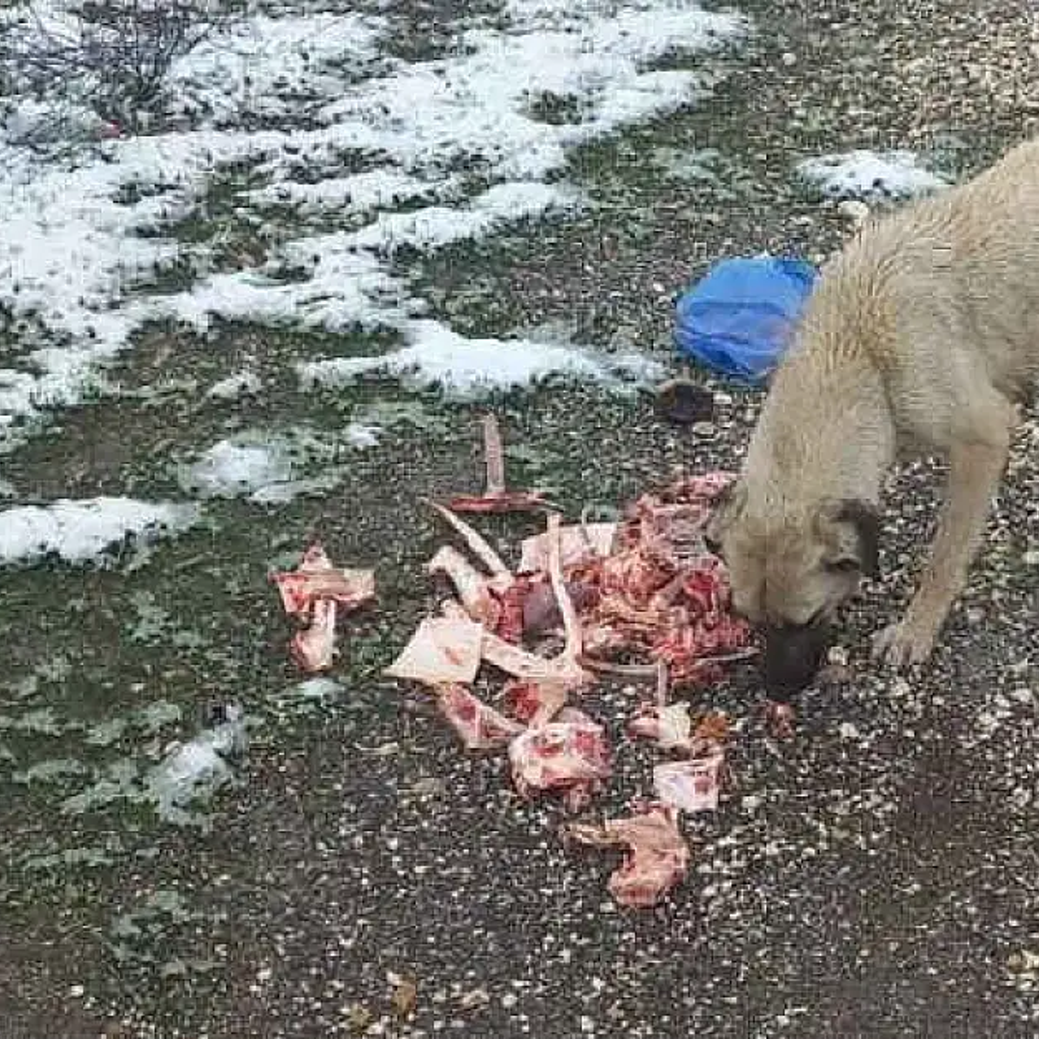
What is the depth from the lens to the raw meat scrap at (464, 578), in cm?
650.0
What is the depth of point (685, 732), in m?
5.824
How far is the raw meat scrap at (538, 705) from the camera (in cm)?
593.0
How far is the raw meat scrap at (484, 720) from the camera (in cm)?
583.2
